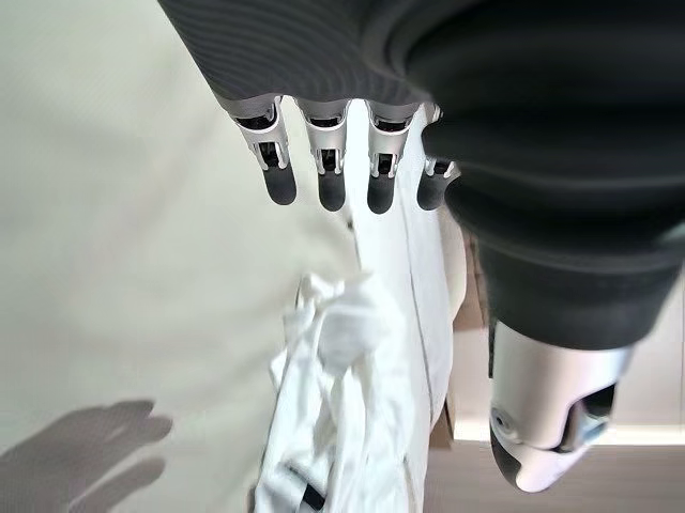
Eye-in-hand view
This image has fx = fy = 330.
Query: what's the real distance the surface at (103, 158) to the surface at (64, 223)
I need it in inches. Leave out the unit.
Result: 2.0
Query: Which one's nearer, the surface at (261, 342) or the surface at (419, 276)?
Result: surface at (261, 342)
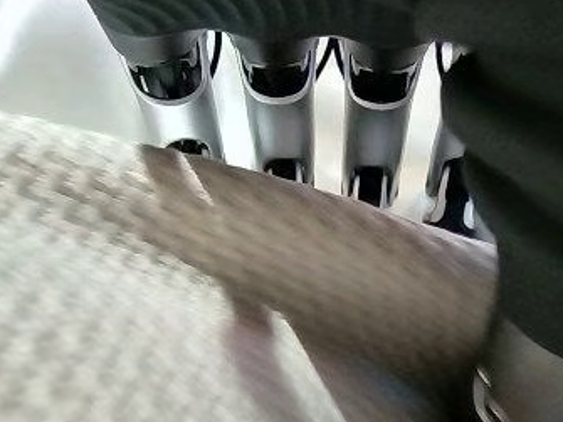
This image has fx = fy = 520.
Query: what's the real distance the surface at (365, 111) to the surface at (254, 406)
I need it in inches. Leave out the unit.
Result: 2.9
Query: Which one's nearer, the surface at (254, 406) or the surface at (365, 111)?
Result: surface at (254, 406)
